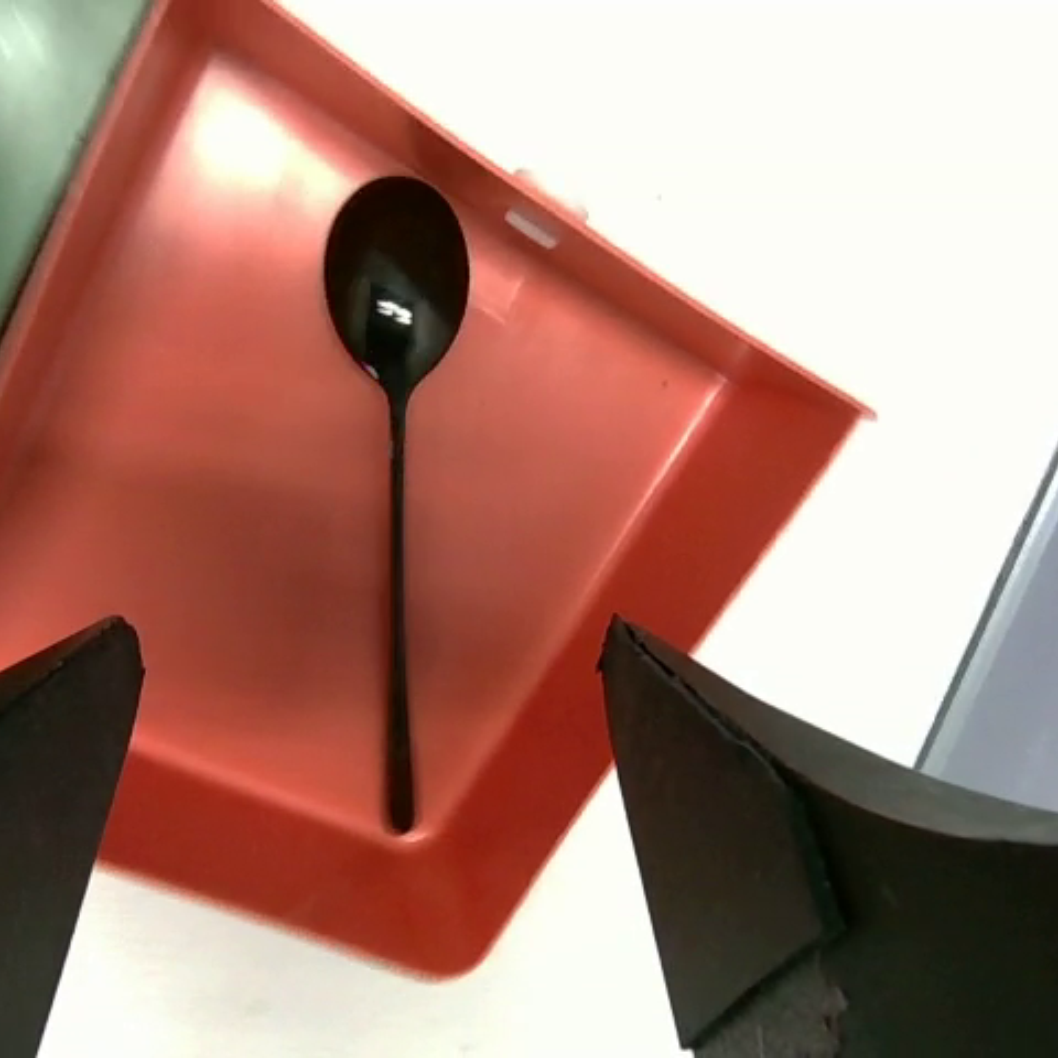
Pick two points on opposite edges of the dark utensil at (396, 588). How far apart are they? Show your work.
True size ≈ 20.7 cm
Endpoints: (396, 177), (396, 832)
Apparent size = 832 − 177 = 655 px
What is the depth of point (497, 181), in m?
0.185
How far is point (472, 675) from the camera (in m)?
0.286
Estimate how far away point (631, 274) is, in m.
0.195
